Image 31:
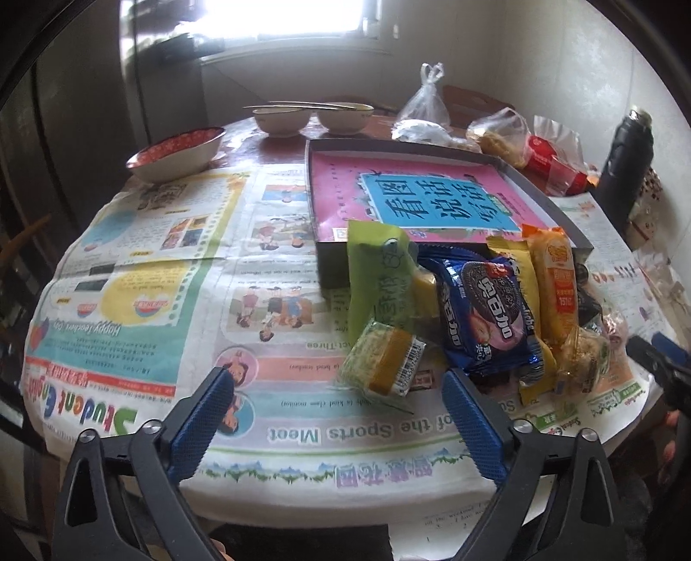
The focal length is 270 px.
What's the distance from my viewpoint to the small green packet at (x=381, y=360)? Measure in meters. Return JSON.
{"value_m": 0.124}

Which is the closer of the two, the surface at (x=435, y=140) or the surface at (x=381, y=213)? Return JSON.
{"value": "surface at (x=381, y=213)"}

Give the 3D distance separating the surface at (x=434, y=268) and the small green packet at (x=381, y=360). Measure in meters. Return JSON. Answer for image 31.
{"value_m": 0.052}

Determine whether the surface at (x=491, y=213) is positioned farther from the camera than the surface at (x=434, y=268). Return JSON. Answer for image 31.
{"value": true}

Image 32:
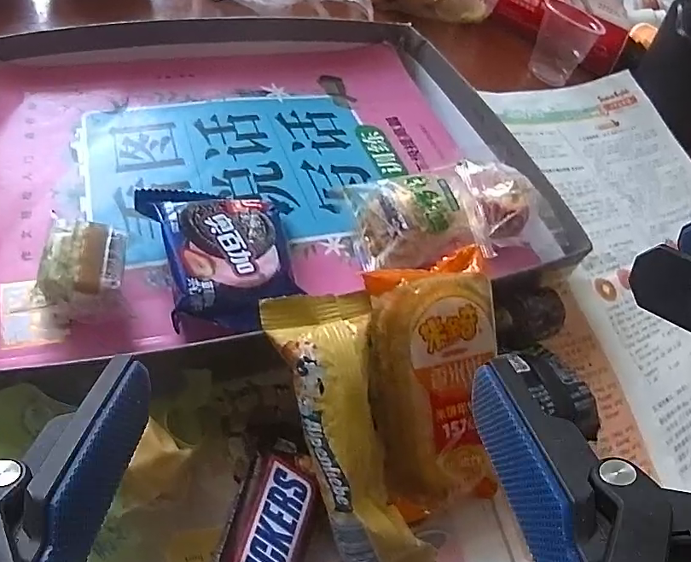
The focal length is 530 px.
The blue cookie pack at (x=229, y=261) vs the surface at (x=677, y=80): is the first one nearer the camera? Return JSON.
{"value": true}

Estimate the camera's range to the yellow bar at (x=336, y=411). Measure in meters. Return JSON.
{"value_m": 0.167}

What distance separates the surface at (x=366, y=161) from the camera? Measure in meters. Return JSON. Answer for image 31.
{"value_m": 0.320}

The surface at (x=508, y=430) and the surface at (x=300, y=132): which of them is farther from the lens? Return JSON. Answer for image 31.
{"value": "surface at (x=300, y=132)"}

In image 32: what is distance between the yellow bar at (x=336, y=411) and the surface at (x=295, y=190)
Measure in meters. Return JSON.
{"value_m": 0.140}

